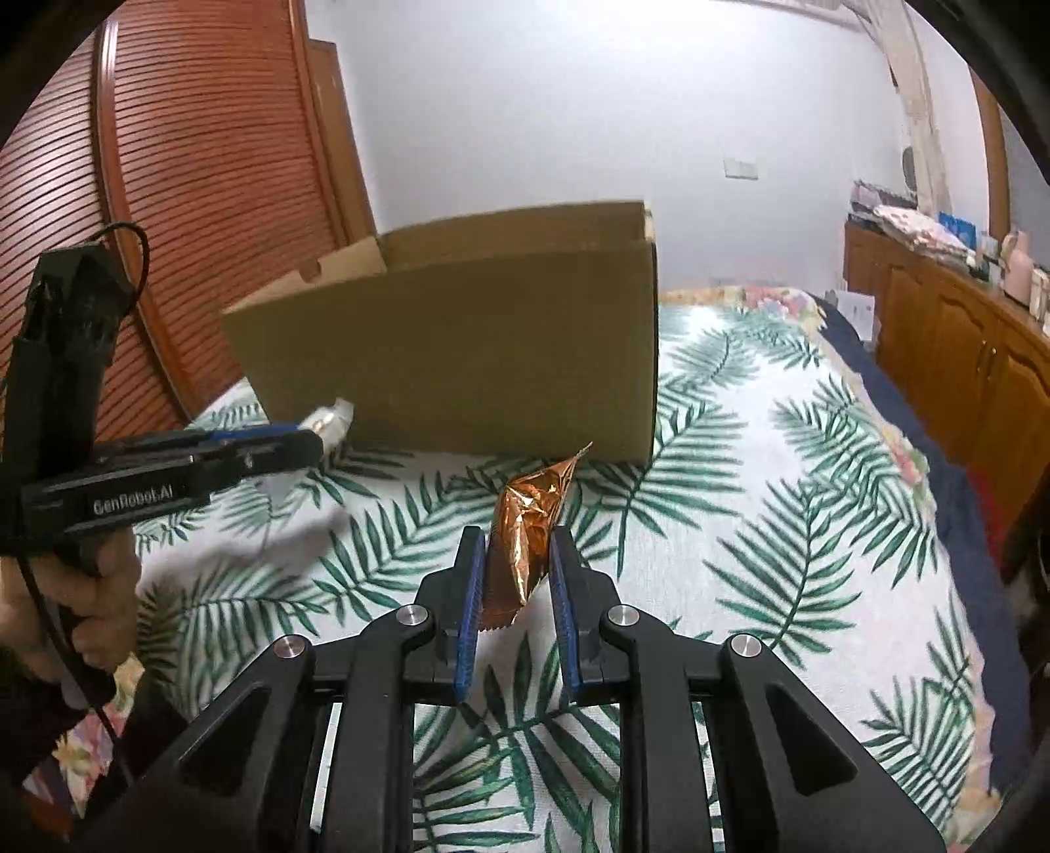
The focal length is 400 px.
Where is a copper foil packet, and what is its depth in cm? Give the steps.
Pixel: (530, 502)
Endpoints: (492, 522), (548, 541)
Apparent size = √((548 − 492)² + (541 − 522)²) = 59 px
Real size ≈ 1.7 cm
Depth = focal length × real size ÷ apparent size = 400 × 1.7 ÷ 59 = 11.5 cm
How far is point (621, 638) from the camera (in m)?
0.072
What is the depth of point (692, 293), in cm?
112.7
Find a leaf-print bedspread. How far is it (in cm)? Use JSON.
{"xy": [778, 514], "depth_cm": 17.2}
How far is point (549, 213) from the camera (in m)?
0.351
